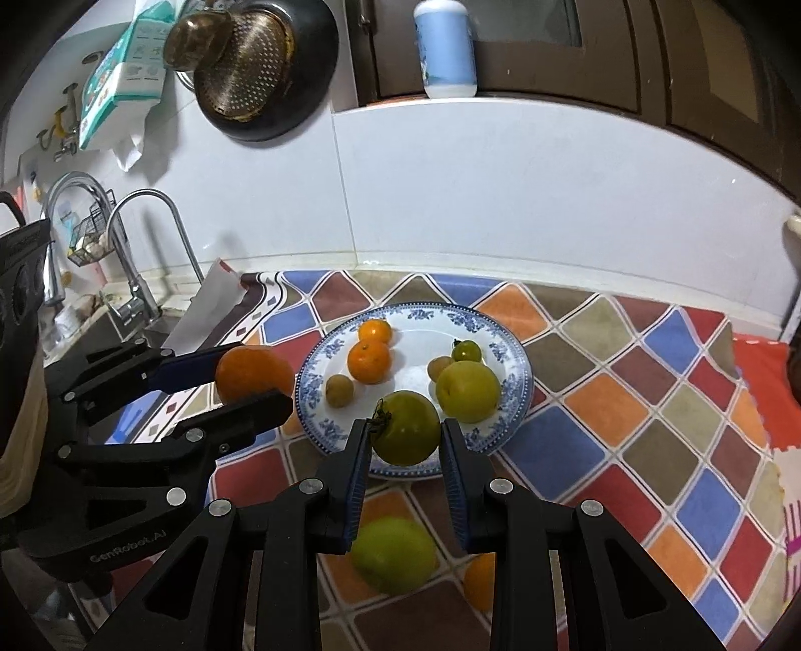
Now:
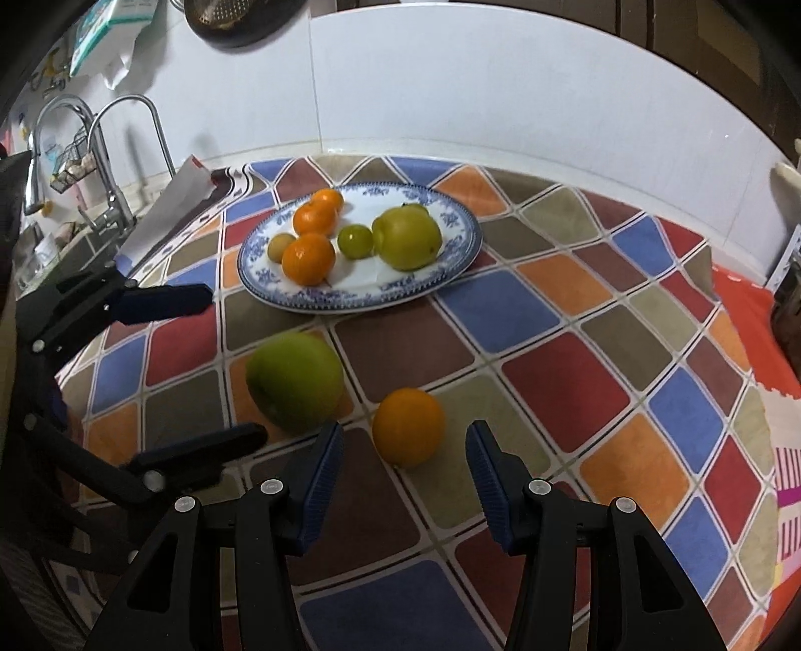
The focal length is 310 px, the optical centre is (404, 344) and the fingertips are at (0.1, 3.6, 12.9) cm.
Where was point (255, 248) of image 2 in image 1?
[310, 389]
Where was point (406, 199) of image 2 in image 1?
[453, 326]
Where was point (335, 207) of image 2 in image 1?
[387, 342]
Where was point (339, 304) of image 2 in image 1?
[415, 470]
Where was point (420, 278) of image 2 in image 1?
[484, 434]
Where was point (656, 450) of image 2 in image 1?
[680, 552]
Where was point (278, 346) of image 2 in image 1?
[382, 541]
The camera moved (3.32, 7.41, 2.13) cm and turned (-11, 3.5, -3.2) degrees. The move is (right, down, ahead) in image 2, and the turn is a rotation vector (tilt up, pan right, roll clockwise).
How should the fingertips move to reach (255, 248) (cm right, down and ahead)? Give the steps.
Match in image 1: (310, 389)
Lens distortion: too large to triangulate
Depth by eye ≈ 25.5 cm
Right of the camera ≈ -14.0 cm
Down from the camera ≈ -9.0 cm
From the fingertips = (right, down, depth) − fingertips = (-14.0, -9.0, 25.5) − (0.1, 3.6, 12.9) = (-14.1, -12.6, 12.6) cm
Between the fingers? no
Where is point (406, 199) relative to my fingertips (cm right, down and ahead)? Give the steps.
Match in image 1: (453, 326)
Lens distortion: too large to triangulate
Depth by eye ≈ 31.0 cm
Right of the camera ≈ 0.1 cm
Down from the camera ≈ -15.7 cm
From the fingertips = (right, down, depth) − fingertips = (0.1, -15.7, 31.0) − (0.1, 3.6, 12.9) = (0.0, -19.3, 18.1) cm
Between the fingers? no
